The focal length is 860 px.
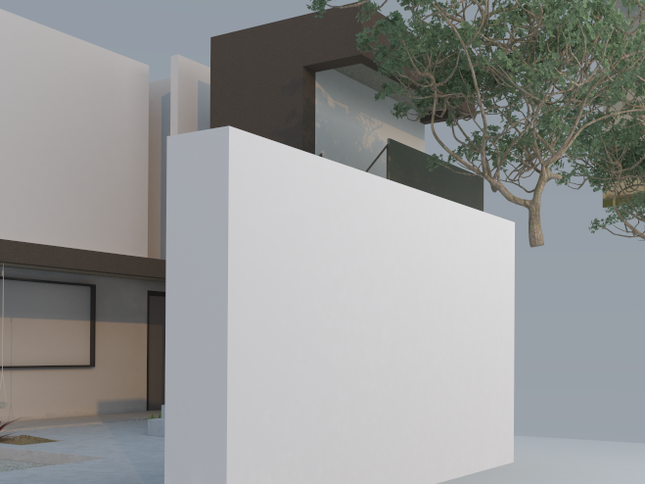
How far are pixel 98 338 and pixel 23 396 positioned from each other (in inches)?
62.5

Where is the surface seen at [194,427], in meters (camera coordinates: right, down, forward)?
(-0.75, 1.08, 5.00)

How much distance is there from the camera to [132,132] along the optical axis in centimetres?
1480

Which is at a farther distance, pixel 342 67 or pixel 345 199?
pixel 342 67

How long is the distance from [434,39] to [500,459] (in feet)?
15.4

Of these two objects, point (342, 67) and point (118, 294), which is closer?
point (342, 67)

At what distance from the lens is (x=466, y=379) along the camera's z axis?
7.42 meters

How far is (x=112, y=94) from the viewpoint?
1451 centimetres

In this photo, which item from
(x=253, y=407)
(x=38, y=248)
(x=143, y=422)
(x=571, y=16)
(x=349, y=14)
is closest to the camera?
(x=253, y=407)

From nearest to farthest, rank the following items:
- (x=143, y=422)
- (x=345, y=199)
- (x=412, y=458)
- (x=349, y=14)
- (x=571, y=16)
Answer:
(x=345, y=199), (x=412, y=458), (x=571, y=16), (x=143, y=422), (x=349, y=14)

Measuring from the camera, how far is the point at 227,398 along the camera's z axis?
16.0ft

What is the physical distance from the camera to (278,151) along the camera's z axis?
5.44 metres

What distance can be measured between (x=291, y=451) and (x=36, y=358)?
8.53 meters

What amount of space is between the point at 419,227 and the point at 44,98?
8.40 metres

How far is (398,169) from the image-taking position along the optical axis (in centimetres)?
1249

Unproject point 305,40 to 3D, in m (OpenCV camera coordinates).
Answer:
(-0.22, -2.83, 12.75)

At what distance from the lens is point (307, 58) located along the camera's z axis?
500 inches

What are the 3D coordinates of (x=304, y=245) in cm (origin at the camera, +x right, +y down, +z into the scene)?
(-11, 2, 559)

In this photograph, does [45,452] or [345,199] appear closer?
[345,199]

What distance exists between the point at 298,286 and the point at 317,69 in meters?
7.83

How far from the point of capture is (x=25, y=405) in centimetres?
1266

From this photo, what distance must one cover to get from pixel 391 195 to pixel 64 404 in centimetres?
846

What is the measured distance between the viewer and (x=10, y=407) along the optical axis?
1245cm
